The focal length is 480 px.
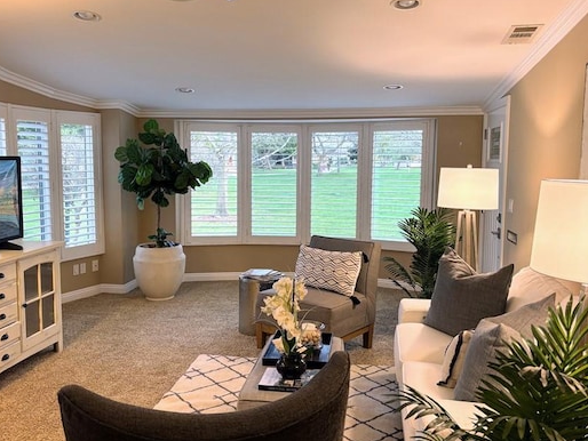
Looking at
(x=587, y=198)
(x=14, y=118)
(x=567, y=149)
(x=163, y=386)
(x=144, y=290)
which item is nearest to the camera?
(x=587, y=198)

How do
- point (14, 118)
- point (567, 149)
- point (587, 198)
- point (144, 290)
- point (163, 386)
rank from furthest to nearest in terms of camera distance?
point (144, 290), point (14, 118), point (163, 386), point (567, 149), point (587, 198)

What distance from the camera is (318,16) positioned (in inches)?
104

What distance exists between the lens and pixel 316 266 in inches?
161

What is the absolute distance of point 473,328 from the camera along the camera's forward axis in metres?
2.81

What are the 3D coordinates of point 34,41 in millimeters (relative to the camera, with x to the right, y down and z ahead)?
(-1753, -1211, 3194)

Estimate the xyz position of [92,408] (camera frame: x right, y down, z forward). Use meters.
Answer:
(-0.47, 0.44, 1.13)

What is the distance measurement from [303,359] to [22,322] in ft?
7.03

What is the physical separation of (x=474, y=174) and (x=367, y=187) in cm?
254

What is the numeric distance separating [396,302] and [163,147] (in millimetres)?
3146

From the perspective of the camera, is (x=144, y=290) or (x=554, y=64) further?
(x=144, y=290)

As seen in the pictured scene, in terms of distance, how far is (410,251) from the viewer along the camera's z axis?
593cm

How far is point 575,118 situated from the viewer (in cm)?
256

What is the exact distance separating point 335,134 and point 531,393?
513cm

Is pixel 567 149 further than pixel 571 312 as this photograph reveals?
Yes

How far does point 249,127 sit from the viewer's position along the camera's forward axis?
6218mm

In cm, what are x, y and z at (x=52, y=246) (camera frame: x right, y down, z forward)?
(-185, 20, 366)

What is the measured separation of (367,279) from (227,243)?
110 inches

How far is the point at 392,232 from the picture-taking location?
6.02 meters

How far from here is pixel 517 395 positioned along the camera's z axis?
1.26 m

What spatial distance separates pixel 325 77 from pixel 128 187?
2.47m

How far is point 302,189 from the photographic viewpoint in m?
6.29
